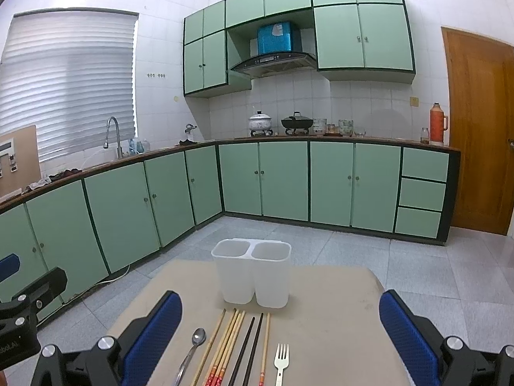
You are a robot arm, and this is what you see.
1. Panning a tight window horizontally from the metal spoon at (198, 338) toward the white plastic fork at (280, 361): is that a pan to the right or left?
right
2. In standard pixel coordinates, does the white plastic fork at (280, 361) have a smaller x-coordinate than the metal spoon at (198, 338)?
no
